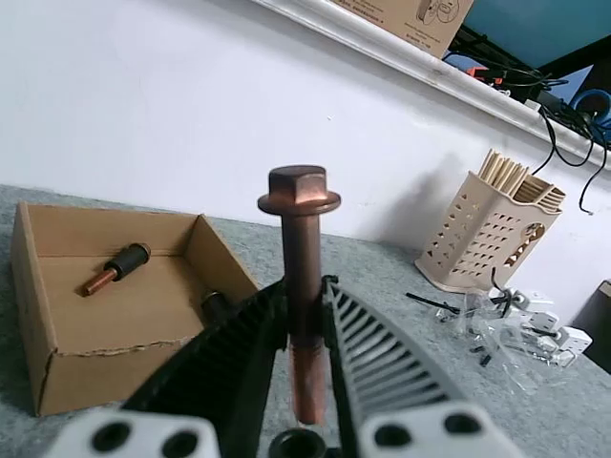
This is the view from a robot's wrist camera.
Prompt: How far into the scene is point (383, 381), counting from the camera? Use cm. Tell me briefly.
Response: The distance between the lens and point (383, 381) is 8.8 centimeters.

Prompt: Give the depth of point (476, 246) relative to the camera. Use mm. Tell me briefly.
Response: In this image, the depth of point (476, 246) is roughly 603 millimeters.

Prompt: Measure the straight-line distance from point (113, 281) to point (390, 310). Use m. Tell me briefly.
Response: Point (113, 281) and point (390, 310) are 0.301 meters apart.

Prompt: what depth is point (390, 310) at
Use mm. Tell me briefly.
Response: From the viewpoint of this photo, point (390, 310) is 499 millimeters away.

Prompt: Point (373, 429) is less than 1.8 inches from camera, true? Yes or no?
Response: No.

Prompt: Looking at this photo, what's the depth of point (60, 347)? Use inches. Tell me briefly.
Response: Relative to the camera, point (60, 347) sits at a depth of 10.7 inches.

